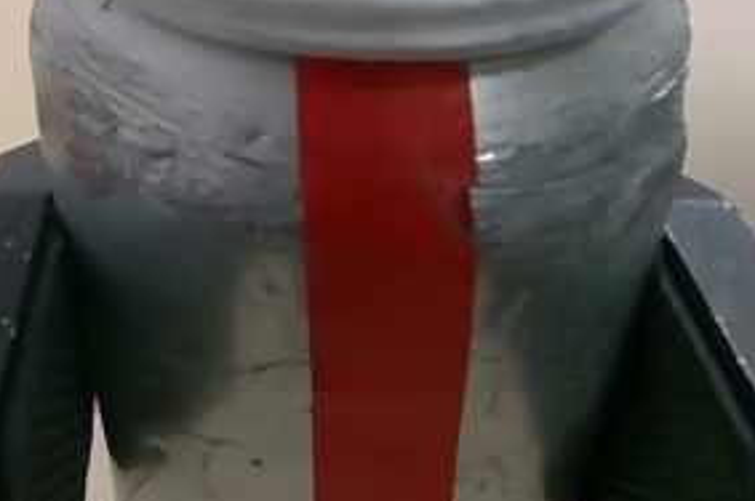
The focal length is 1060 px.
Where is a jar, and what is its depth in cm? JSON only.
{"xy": [361, 134], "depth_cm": 5.8}
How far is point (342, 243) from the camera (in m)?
0.06
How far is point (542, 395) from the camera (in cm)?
6.8
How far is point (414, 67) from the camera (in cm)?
5.8
